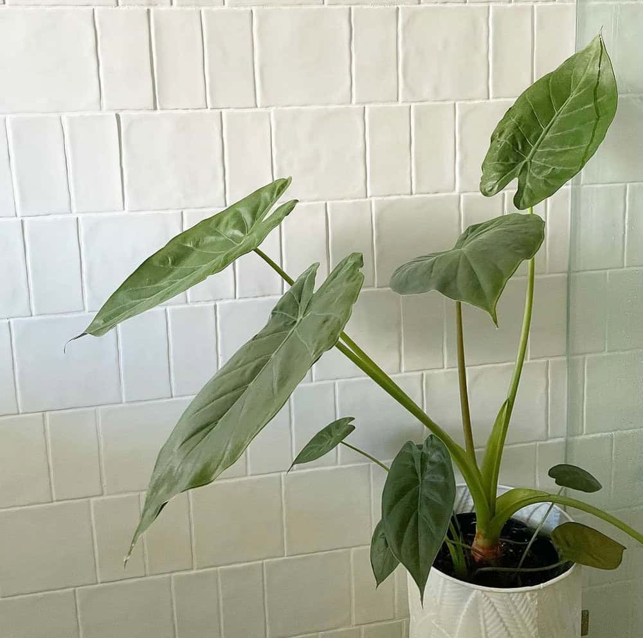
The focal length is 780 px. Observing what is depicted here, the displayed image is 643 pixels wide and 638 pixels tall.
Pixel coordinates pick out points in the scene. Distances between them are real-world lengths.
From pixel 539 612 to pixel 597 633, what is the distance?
16.1 inches

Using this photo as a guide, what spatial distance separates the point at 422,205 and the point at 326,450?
0.43 metres

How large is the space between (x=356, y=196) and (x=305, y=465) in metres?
0.46

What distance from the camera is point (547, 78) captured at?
1.02m

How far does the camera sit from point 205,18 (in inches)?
45.8

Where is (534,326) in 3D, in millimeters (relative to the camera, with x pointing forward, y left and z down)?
(1368, -372, 13)

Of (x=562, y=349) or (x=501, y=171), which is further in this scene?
(x=562, y=349)

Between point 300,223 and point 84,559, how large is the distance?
0.65 meters

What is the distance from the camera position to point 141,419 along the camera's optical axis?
1.25 meters

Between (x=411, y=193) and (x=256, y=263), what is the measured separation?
0.28 meters

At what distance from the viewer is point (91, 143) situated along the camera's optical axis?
1.17 metres

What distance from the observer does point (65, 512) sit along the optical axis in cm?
126

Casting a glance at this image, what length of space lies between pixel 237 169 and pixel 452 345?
0.47m

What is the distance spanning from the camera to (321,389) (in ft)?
4.28

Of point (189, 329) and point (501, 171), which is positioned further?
point (189, 329)

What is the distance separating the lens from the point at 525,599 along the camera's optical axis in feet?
3.41

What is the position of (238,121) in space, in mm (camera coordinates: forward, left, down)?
(1201, 127, -304)

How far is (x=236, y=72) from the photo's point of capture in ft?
3.90

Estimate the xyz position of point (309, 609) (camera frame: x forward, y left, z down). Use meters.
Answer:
(1.38, 0.02, 0.51)

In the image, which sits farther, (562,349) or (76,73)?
(562,349)

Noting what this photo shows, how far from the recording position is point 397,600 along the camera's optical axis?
142 cm
